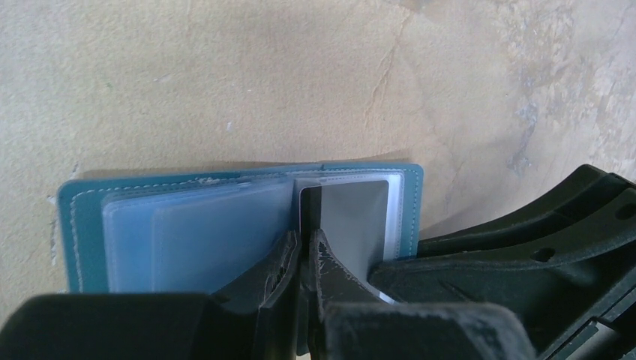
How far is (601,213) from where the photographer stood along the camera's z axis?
5.25 inches

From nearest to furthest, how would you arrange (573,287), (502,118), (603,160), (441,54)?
(573,287), (441,54), (502,118), (603,160)

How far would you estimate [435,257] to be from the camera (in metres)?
0.162

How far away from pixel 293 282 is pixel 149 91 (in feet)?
0.272

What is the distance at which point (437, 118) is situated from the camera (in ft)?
0.626

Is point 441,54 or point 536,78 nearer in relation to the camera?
point 441,54

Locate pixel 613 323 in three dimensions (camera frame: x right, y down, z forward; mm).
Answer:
(117, 57, 129)

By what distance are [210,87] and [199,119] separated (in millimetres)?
13

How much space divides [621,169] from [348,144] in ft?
1.287

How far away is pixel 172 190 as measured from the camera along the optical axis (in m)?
0.122

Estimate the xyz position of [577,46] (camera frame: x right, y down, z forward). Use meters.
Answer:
(0.206, -0.111, 0.257)

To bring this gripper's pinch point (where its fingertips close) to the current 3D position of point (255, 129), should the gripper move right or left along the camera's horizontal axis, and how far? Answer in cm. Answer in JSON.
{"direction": "left", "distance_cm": 2.1}

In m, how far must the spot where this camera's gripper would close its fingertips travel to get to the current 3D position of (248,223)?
0.027

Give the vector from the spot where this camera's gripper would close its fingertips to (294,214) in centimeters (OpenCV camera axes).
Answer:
(-0.6, -1.0, 0.5)

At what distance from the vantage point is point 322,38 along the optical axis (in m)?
0.142

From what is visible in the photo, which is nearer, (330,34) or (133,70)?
(133,70)

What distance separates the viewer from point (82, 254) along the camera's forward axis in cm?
11.1

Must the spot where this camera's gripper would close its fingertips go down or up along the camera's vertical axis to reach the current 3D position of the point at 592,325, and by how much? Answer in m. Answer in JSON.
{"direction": "down", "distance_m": 0.032}

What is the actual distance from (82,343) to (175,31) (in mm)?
111

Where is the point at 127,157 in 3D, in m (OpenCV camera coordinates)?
(-0.069, -0.009, 0.113)

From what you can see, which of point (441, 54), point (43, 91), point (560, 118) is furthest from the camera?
point (560, 118)

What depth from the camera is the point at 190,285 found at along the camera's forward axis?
0.444ft

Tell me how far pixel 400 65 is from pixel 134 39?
0.121 m

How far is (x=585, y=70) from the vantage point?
27.3 cm

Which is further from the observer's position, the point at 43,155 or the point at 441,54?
the point at 441,54

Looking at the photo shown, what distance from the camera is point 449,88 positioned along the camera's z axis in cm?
19.1

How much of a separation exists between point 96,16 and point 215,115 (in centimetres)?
4.7
